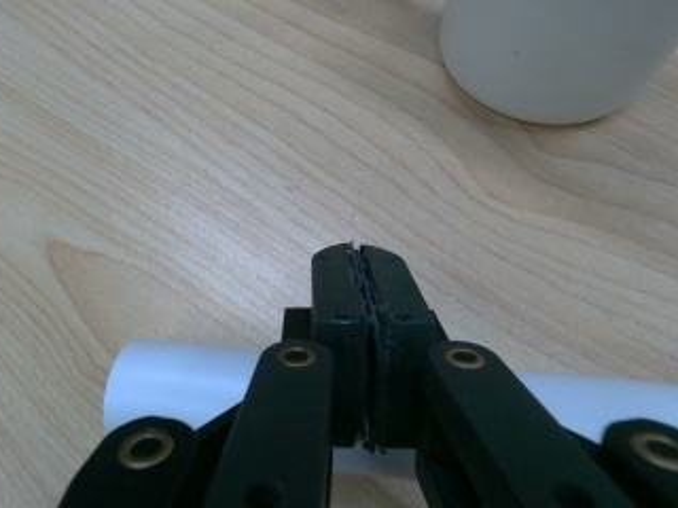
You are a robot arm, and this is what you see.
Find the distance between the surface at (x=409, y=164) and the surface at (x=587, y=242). 5.6cm
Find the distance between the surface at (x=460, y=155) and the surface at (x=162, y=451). 12.4cm
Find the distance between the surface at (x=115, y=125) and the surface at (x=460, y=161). 11.9cm
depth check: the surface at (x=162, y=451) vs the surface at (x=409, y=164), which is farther The surface at (x=409, y=164), I'd say.
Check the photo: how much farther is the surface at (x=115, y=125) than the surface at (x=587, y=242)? It's 2.5cm farther away.
